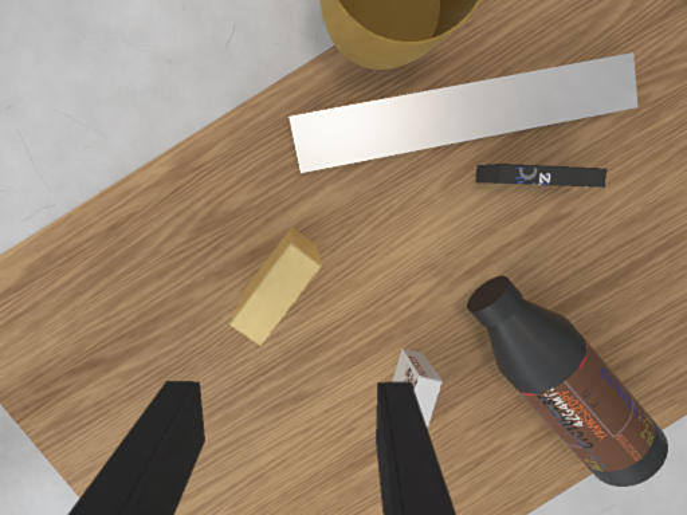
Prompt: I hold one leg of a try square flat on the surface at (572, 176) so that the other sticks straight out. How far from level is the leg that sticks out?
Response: 90°

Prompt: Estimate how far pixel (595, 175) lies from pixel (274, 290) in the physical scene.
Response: 19 cm

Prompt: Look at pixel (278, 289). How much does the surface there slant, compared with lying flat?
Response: 0°

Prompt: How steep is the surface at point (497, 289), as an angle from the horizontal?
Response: 89°

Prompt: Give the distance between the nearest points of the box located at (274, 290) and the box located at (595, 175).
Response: 11 cm

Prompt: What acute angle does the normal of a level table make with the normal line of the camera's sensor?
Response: 11°

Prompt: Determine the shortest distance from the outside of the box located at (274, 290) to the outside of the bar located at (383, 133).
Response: 3 cm

